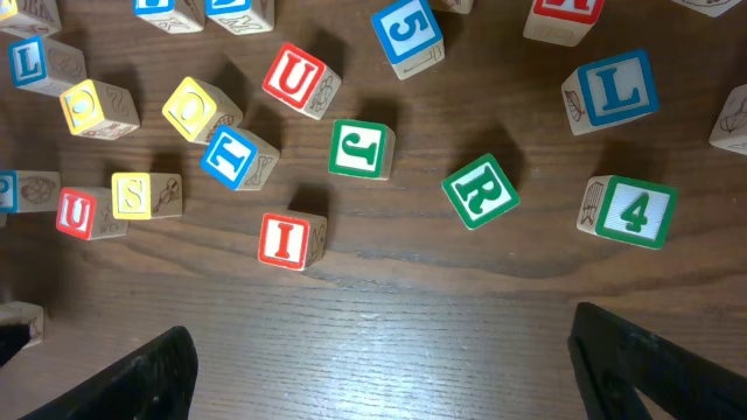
<question>If this photo were rotated 90 degrees clockwise, would the wooden cube at 628,204 be above or below the yellow-topped cube at 146,193?
[A] below [B] above</question>
<answer>[A]</answer>
<question>Is it false or true that the wooden cube at 628,204 lies on the side of the yellow-topped cube at 146,193 opposite the left?
[A] false [B] true</question>
<answer>[B]</answer>
<question>If the image were flipped top to bottom before planning, on which side, left or right, would the block at 611,97 appear?
[A] left [B] right</question>
<answer>[B]</answer>
